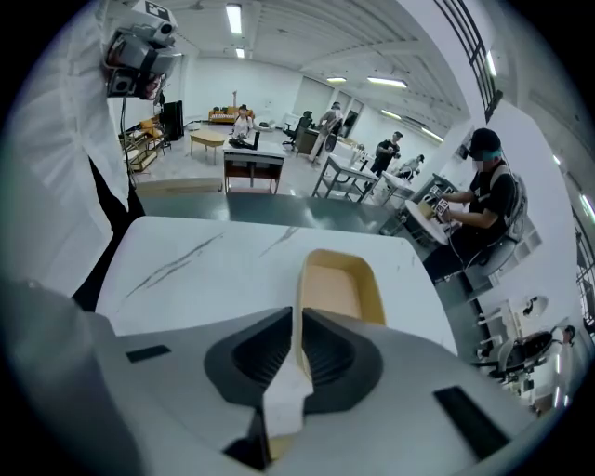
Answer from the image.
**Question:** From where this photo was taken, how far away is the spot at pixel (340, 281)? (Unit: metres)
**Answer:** Its depth is about 0.228 metres.

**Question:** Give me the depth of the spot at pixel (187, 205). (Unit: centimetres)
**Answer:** It's about 121.1 centimetres away.

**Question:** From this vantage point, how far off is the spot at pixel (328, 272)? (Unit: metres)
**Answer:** About 0.231 metres from the camera.

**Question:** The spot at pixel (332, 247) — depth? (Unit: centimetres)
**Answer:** Maybe 27.5 centimetres.

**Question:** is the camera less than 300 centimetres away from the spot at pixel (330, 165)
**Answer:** yep

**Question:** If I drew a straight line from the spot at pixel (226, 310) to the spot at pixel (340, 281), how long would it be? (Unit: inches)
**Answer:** Close to 7.1 inches.

